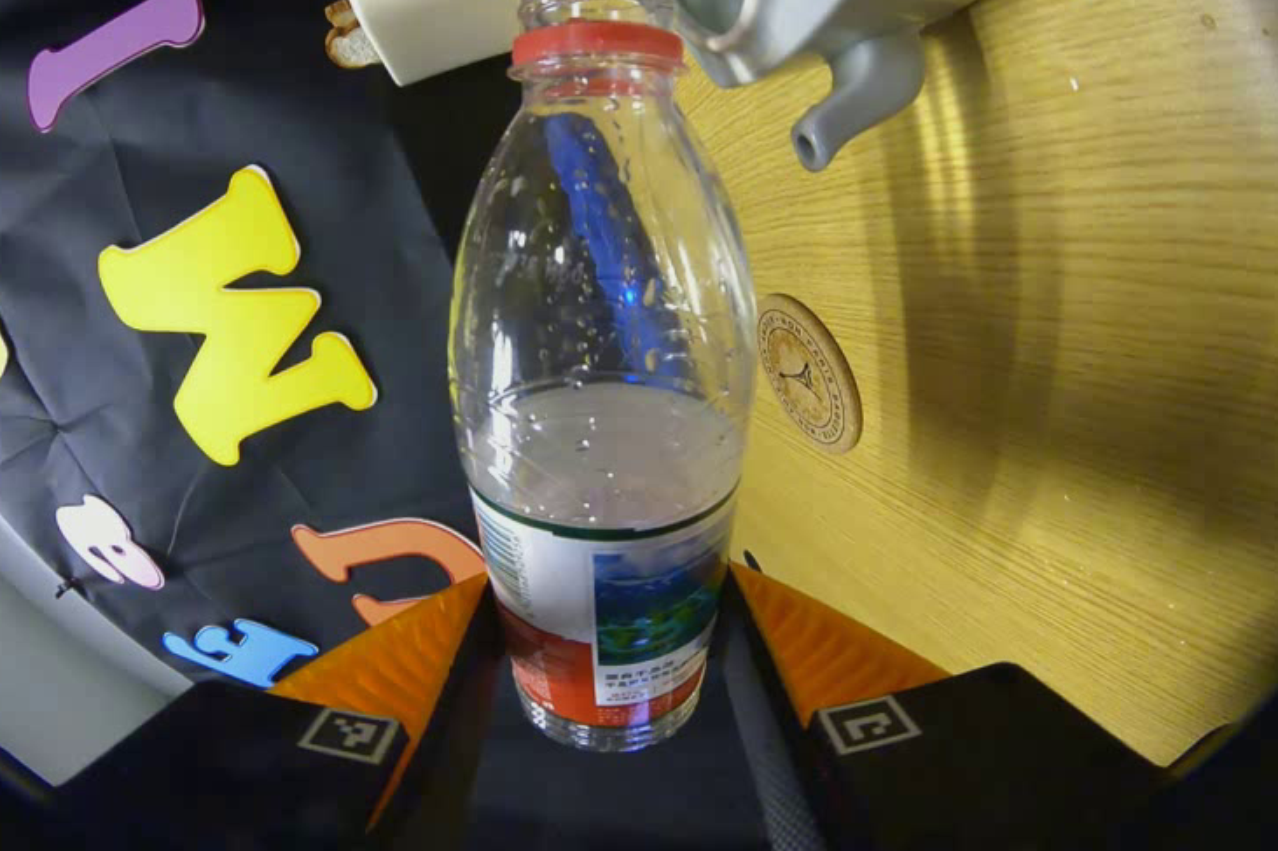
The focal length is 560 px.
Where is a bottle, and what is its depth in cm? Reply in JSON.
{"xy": [605, 301], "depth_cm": 8.8}
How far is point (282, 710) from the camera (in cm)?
6.2
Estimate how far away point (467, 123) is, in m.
0.621
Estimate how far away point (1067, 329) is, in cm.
12.2
